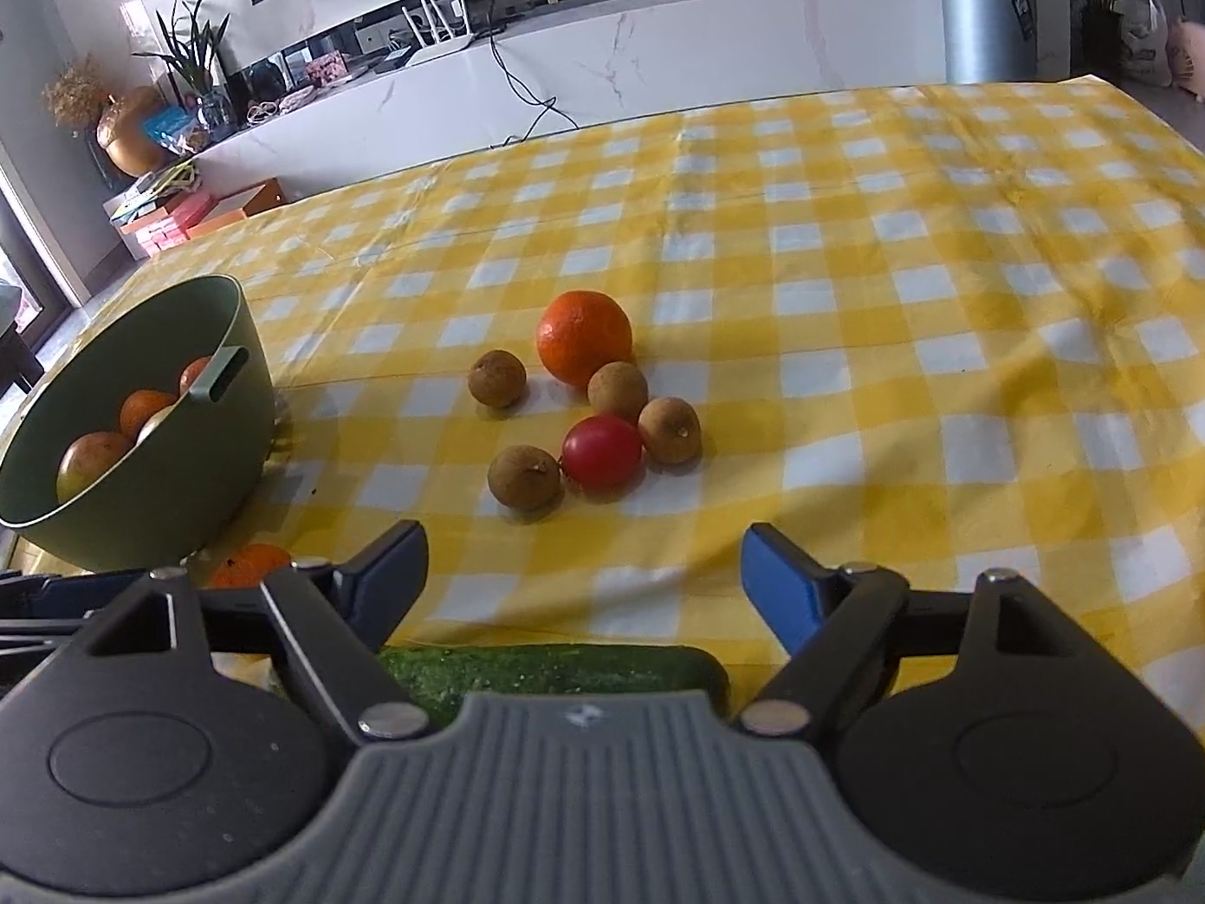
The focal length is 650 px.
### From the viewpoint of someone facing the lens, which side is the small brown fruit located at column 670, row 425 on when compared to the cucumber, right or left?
left

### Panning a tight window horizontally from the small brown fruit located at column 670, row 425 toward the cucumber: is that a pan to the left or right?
left

